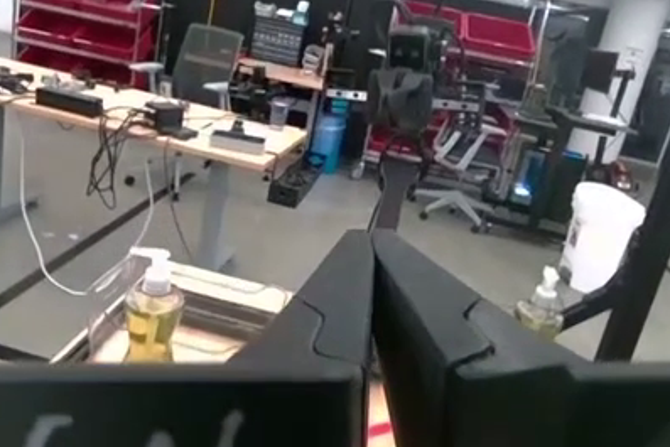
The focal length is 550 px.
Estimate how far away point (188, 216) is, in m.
3.323
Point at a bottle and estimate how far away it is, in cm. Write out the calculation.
Pixel: (156, 299)
Opposite edges: (125, 305), (183, 305)
Size in pixels = 183 - 125 = 58 px
Real size ≈ 5.9 cm
Depth = focal length × real size / size in pixels = 550 × 5.9 / 58 = 55.9 cm
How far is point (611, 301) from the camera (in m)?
0.757
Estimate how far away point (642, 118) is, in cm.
469.9
